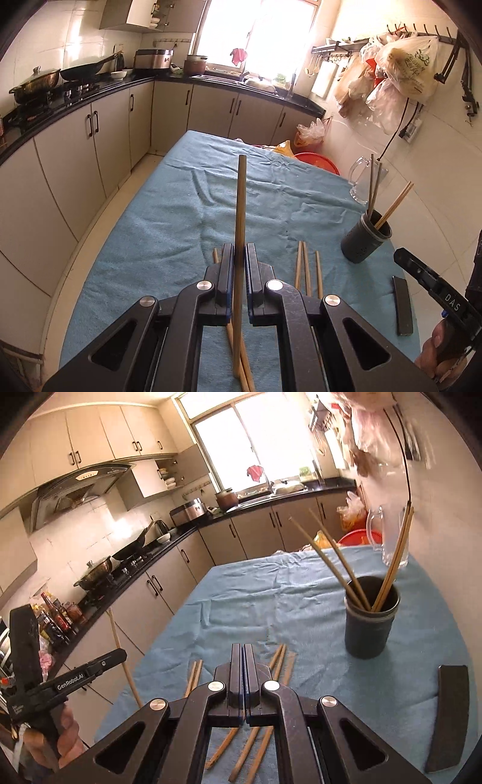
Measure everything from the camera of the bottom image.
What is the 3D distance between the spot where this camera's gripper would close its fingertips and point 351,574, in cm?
19.5

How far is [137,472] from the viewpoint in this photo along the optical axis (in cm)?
122.0

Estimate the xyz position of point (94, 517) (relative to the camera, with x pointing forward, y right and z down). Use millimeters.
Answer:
(1145, -1257, -734)

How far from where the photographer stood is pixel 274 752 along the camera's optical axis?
0.562 feet

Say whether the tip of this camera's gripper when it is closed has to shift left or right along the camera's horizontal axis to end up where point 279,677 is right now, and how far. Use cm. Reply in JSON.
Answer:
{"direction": "right", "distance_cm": 6.4}

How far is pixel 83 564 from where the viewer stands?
42.84 inches

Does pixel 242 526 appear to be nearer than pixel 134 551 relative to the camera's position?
No

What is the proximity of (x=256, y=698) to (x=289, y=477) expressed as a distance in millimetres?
2061

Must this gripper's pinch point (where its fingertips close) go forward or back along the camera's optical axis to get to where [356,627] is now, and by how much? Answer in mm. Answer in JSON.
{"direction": "forward", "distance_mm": 77}

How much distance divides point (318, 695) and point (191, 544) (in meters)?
1.562

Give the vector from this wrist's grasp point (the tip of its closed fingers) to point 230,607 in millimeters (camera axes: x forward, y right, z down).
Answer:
(331, -18, -19)

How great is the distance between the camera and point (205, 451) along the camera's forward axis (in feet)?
5.266

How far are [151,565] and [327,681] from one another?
1.225 meters

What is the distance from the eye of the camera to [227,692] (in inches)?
3.15

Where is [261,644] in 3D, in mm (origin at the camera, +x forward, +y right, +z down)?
(334, 44, 80)

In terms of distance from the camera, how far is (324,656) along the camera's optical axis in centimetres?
26.3

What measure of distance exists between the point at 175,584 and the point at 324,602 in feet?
3.947

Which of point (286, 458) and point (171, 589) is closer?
point (171, 589)

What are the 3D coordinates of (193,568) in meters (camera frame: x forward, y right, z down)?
(1.552, -0.385, -0.279)

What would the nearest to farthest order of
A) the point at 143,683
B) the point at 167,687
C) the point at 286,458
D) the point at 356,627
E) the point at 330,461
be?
the point at 356,627 < the point at 167,687 < the point at 143,683 < the point at 330,461 < the point at 286,458

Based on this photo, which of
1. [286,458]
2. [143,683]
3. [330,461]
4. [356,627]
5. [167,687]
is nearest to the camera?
[356,627]

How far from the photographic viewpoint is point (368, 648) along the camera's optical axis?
0.209m

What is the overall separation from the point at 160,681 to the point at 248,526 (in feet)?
4.651

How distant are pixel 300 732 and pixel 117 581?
1315 mm

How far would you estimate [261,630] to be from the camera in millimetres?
363

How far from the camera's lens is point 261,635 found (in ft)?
1.146
